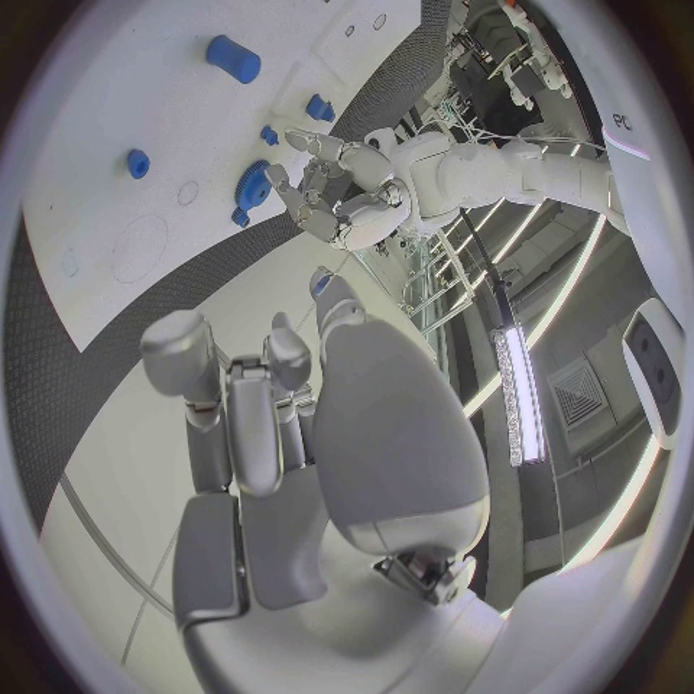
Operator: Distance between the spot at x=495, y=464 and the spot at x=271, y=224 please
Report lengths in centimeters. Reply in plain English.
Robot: The direct distance between the spot at x=495, y=464 and the spot at x=271, y=224 works out to 216.7 cm.
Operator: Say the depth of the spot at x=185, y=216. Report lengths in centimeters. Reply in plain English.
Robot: The distance from the camera to the spot at x=185, y=216 is 14.8 cm.
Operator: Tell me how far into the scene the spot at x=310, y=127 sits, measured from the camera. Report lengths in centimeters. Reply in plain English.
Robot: From the lens, the spot at x=310, y=127 is about 20.4 cm away.
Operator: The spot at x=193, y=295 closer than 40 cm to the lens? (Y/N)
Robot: Y
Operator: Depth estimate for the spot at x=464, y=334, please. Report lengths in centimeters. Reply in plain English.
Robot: The camera is separated from the spot at x=464, y=334 by 229.7 cm.
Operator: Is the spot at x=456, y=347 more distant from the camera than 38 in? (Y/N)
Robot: Y
